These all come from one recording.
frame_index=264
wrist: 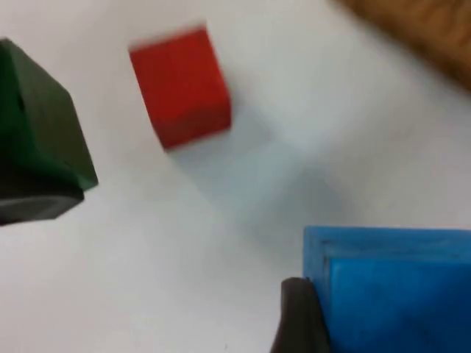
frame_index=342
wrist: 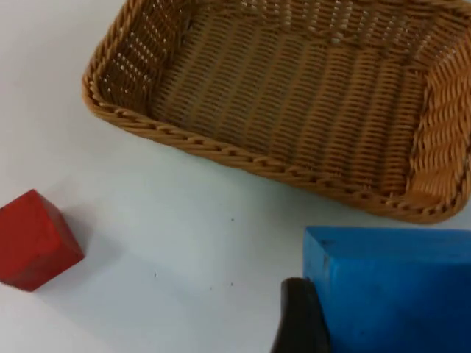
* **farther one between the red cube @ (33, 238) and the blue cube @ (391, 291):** red cube
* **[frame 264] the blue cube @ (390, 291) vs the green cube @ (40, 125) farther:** green cube
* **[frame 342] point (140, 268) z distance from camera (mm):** 355
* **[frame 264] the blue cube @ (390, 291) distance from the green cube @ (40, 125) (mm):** 134
